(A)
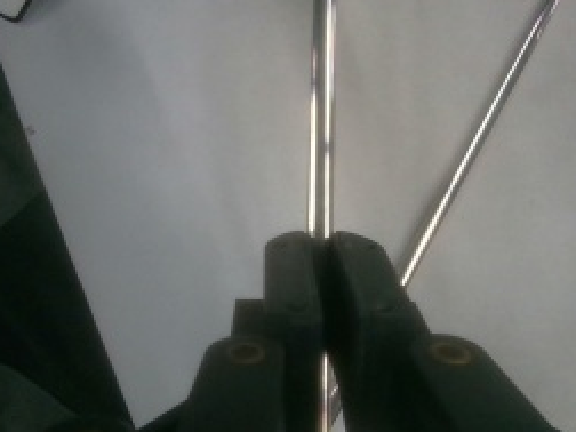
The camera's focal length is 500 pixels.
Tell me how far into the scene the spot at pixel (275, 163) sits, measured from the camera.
approx. 17.0cm

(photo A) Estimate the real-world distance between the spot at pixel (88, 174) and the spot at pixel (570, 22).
approx. 17.3cm

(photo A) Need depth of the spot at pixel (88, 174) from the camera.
approx. 16.7cm

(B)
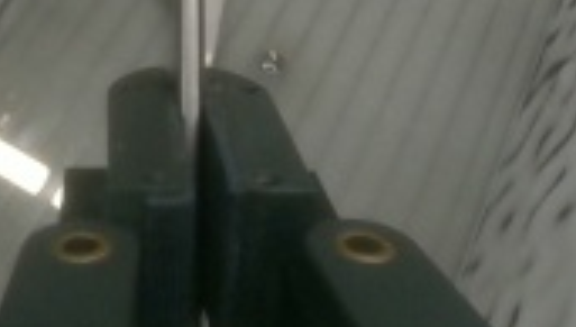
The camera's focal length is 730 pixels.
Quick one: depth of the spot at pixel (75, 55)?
approx. 21.0cm

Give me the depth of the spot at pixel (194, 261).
approx. 7.9cm

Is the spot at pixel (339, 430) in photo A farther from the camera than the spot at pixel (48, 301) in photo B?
yes

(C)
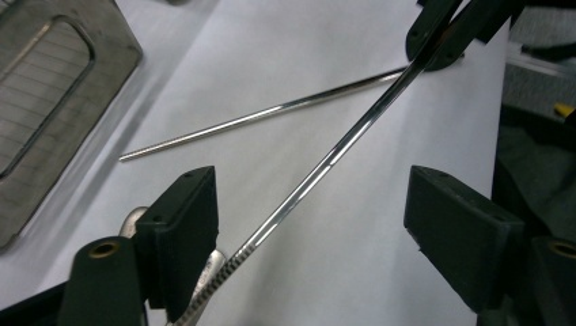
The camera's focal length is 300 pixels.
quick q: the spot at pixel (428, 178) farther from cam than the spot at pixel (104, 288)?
yes

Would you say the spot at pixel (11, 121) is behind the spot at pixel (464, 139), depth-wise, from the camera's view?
no

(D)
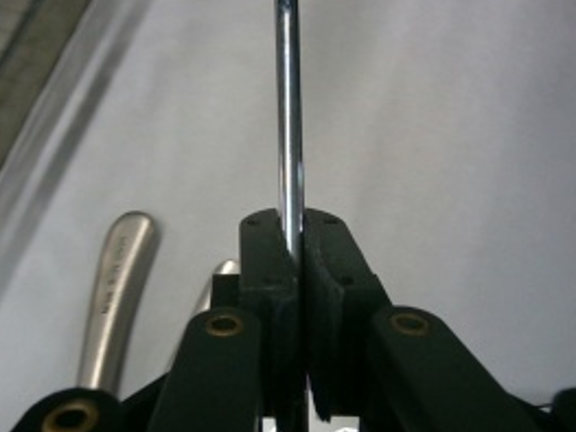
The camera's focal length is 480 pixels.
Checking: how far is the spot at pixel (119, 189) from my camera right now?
approx. 18.4cm

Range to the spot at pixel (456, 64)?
approx. 20.3cm

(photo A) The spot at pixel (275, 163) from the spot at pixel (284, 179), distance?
approx. 0.6cm

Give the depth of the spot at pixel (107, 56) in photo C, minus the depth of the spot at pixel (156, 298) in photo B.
9.7cm

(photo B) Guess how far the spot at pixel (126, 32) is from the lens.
approx. 21.7cm

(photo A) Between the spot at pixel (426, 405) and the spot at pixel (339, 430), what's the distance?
approx. 11.6cm

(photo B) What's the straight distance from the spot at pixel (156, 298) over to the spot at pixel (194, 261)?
approx. 0.6cm

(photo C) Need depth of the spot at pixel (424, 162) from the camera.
approx. 18.1cm

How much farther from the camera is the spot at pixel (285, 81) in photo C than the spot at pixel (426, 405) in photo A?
14.0cm

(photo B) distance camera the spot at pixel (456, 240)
approx. 23.1cm

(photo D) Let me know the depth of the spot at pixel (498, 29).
approx. 20.8cm

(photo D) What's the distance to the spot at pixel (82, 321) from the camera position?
approx. 17.1cm

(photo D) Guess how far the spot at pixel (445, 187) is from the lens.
approx. 19.0cm

